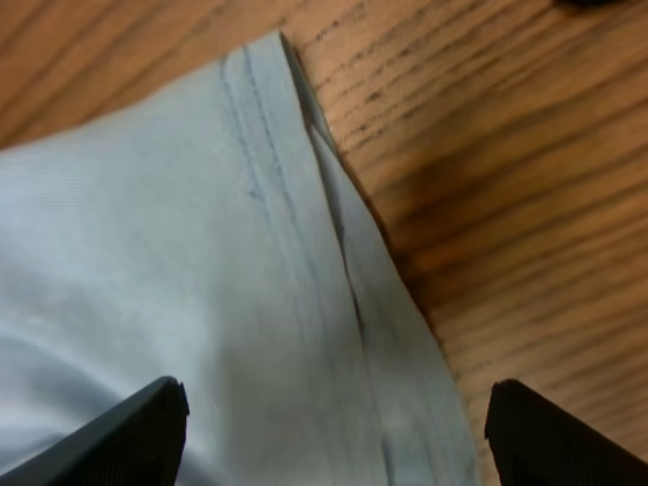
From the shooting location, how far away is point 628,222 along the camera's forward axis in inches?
4.47

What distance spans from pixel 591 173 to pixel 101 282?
146 mm

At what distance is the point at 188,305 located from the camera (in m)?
0.136

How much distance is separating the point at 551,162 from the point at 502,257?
2.8cm

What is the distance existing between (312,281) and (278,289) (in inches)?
0.42

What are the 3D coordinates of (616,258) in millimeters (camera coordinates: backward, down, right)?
(-116, 4, 80)

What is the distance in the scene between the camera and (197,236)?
0.131 meters

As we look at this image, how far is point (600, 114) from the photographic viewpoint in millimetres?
109

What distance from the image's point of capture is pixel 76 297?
141mm

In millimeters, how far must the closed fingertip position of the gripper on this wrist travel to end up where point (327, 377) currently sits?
40

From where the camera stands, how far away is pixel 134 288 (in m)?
0.138

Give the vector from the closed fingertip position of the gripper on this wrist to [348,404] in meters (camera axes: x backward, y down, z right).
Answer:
(-0.040, 0.015, 0.005)

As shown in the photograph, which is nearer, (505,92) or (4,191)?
(505,92)

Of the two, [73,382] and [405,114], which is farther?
[73,382]

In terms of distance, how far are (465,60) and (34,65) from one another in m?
0.120

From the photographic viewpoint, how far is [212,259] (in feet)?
0.433

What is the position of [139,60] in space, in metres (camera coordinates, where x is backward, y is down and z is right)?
(-0.122, -0.051, -0.051)

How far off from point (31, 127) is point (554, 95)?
0.146 meters

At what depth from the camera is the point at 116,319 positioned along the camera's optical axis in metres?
0.141

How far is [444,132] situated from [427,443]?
0.094 metres

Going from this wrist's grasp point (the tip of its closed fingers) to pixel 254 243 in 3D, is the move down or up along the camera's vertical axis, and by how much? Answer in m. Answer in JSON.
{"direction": "up", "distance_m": 0.034}

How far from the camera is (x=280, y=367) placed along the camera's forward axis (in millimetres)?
136

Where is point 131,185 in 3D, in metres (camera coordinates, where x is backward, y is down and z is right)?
(-0.130, -0.017, -0.056)

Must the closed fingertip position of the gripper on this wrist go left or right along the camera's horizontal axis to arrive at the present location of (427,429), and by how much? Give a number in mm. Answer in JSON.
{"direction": "right", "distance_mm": 29}
